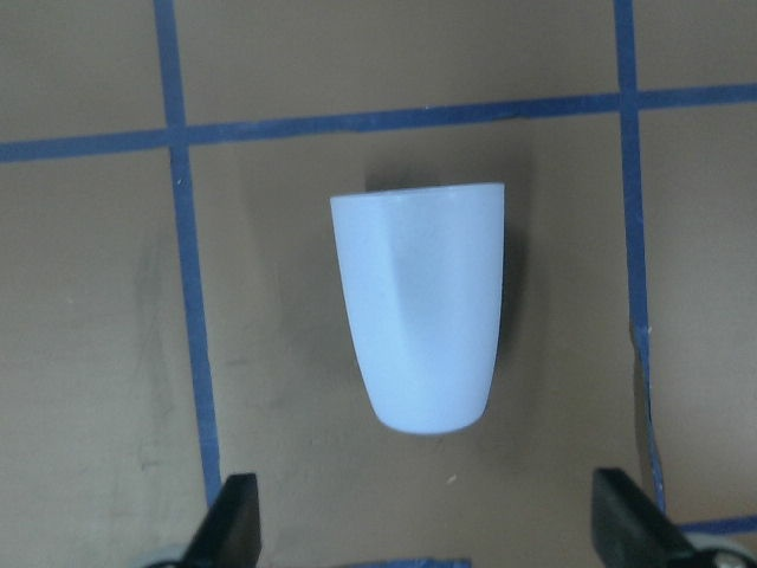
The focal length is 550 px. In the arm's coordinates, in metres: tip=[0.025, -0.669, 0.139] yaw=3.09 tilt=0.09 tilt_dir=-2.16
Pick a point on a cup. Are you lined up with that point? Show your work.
Cup: pixel (421, 249)
Where the gripper would land: (401, 413)
Gap right in the image: about 0.009 m
Gap up in the image: about 0.071 m
Image right, in the arm's axes = (cos(yaw), sin(yaw)) = (cos(3.09), sin(3.09)) = (-0.999, 0.052)
Image up, in the arm's axes = (-sin(yaw), cos(yaw)) = (-0.052, -0.999)
Move = gap right * image right + gap up * image up = 0.009 * (-0.999, 0.052) + 0.071 * (-0.052, -0.999) = (-0.013, -0.070) m
New position = tip + move = (0.025, -0.669) + (-0.013, -0.070) = (0.012, -0.739) m
Length of the move = sqrt((-0.013)^2 + (-0.070)^2) = 0.071 m
Lined up (within 0.02 m)? 0.071 >= 0.02, so no
